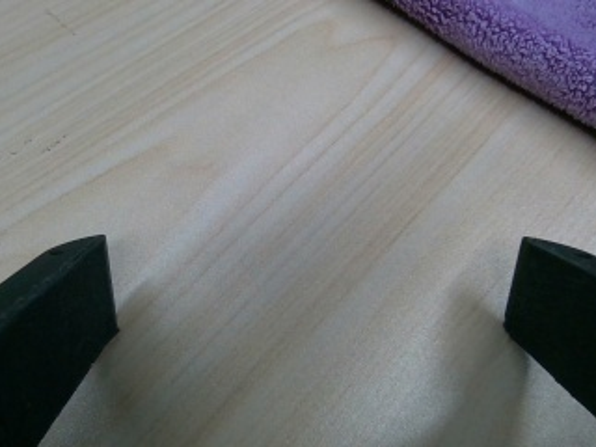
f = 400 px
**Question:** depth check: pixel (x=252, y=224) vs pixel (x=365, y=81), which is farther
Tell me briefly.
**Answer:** pixel (x=365, y=81)

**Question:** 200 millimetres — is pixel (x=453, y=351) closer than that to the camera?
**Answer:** yes

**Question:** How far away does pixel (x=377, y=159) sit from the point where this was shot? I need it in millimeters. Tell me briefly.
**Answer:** 121 millimetres, roughly.

